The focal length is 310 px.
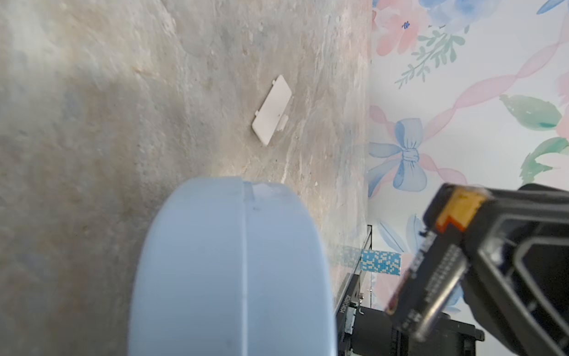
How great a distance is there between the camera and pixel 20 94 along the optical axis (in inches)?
2.71

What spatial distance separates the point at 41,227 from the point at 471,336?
1.464ft

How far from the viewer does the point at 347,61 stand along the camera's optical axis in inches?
17.59

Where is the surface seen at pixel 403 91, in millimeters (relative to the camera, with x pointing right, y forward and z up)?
(235, 691, 166)

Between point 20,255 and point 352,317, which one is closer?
point 20,255

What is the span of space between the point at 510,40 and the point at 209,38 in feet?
2.132

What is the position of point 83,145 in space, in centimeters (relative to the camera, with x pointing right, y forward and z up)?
(-6.2, 8.6, 0.9)

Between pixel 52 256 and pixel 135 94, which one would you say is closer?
pixel 52 256

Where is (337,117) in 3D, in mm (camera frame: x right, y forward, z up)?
(61, 405, 70)

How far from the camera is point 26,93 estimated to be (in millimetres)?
70

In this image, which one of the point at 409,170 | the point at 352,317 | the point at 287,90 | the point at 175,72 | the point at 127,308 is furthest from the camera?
the point at 409,170

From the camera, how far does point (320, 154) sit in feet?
1.108

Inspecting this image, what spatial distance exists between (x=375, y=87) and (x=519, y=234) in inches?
25.26

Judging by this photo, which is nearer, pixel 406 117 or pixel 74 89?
pixel 74 89

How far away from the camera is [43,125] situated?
2.92 inches

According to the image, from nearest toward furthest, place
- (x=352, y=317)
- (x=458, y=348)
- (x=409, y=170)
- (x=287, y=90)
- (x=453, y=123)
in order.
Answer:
(x=287, y=90)
(x=458, y=348)
(x=352, y=317)
(x=453, y=123)
(x=409, y=170)

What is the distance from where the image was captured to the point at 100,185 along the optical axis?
0.300ft

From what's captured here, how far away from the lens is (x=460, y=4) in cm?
63.4

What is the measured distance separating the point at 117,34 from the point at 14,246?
0.228ft

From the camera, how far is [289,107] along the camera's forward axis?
0.820 ft

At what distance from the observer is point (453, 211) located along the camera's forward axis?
0.365ft

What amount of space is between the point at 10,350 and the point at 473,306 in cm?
16.2

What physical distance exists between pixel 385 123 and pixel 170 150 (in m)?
0.652
